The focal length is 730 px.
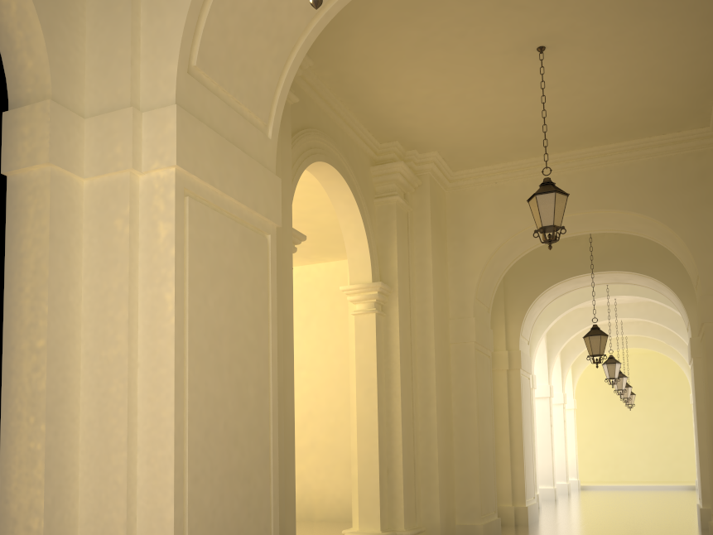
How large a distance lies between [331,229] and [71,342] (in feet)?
39.2

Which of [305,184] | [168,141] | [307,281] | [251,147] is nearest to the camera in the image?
[168,141]

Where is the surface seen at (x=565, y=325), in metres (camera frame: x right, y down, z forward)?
(7.26, 2.03, 25.39)

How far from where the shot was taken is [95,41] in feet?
17.8

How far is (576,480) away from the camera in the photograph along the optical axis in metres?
31.0

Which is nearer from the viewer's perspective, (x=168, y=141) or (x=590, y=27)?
(x=168, y=141)

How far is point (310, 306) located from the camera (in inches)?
754

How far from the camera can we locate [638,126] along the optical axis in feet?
38.6

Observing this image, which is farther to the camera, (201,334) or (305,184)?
(305,184)

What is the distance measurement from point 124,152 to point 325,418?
13978 millimetres

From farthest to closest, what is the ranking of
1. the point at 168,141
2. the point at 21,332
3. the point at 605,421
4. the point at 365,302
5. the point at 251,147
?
the point at 605,421
the point at 365,302
the point at 251,147
the point at 168,141
the point at 21,332

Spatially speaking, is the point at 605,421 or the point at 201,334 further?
the point at 605,421

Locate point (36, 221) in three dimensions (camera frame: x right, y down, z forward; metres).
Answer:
(-2.12, -0.30, 4.89)

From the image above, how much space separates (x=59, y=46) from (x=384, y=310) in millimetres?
7102

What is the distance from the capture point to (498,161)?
12930 mm

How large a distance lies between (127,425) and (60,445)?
1.49ft

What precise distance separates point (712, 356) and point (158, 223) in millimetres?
9319

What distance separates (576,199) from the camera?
1256 cm

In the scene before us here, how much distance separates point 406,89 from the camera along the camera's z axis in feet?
34.3

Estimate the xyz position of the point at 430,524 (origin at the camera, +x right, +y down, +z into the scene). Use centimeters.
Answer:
(119, 409, 1118)

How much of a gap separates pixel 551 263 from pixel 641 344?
16.8 meters

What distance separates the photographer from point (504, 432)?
16337 mm

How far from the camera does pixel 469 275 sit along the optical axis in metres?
13.0
